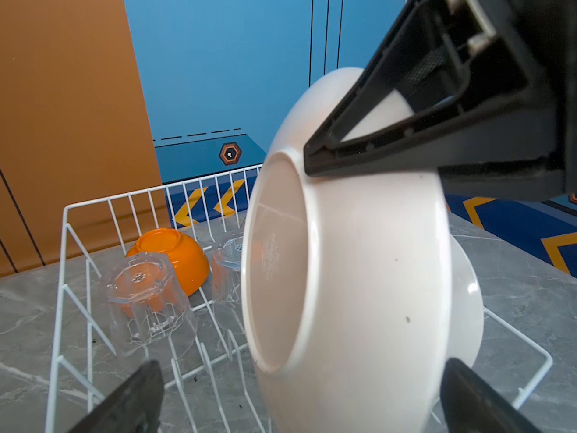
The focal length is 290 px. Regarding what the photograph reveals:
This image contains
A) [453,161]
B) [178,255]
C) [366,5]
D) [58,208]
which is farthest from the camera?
[366,5]

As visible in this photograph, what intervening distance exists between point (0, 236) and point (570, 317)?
0.848 m

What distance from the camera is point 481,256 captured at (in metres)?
0.508

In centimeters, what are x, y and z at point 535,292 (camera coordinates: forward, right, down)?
(43.9, 38.4, 11.0)

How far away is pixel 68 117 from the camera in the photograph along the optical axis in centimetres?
45.1

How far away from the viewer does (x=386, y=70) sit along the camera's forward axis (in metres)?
0.104

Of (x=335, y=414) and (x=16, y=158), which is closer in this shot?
(x=335, y=414)

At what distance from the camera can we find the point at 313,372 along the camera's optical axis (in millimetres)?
112

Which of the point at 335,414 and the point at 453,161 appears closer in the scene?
the point at 453,161

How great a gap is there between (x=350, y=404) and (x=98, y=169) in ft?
1.756

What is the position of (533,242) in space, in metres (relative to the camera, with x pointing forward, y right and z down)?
(0.565, 0.492, 0.048)

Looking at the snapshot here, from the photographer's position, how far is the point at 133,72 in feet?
1.527

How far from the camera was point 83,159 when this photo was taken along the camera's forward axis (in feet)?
1.587

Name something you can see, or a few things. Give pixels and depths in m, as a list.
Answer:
- held plate (372, 278): 0.096 m

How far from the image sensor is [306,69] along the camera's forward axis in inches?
23.81

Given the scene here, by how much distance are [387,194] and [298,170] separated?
0.156ft

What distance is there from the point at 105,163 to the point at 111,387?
32.4 cm

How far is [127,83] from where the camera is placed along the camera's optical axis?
0.468 m
